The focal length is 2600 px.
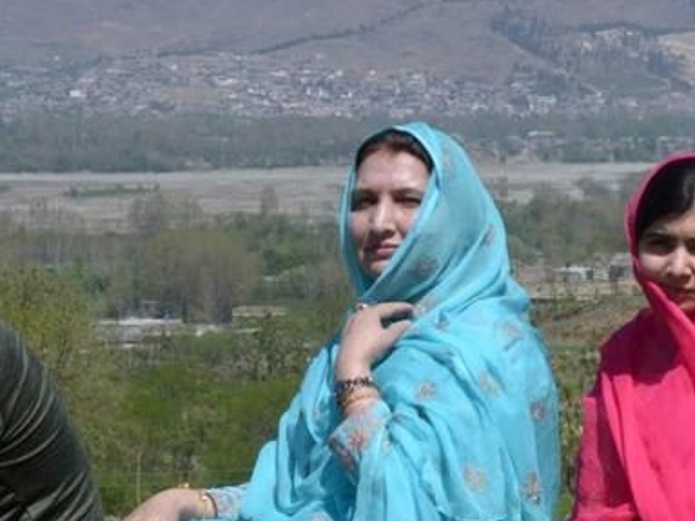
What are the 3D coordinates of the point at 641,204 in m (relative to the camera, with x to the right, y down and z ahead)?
(0.55, -0.11, 4.85)

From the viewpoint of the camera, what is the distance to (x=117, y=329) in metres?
70.6

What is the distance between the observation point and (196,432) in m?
42.0

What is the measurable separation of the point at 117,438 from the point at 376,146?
121 feet

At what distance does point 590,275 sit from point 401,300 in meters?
74.9

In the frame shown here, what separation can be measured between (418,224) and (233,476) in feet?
112

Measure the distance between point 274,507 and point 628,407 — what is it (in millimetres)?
676

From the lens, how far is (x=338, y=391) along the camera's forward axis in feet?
14.5

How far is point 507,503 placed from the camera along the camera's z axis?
4.31 metres

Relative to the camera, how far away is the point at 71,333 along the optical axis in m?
42.5

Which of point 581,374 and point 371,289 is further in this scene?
point 581,374

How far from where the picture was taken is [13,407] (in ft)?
13.2

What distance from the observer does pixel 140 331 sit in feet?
237

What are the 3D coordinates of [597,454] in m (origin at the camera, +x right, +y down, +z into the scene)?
(0.47, 0.36, 4.84)

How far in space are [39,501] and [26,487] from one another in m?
0.04

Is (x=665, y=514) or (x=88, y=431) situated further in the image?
(x=88, y=431)

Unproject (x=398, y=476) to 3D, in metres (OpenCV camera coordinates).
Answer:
(0.08, 0.36, 4.27)

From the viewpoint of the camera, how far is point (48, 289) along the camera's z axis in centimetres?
4488

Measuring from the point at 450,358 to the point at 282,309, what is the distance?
7425 centimetres

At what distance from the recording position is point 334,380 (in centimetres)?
446
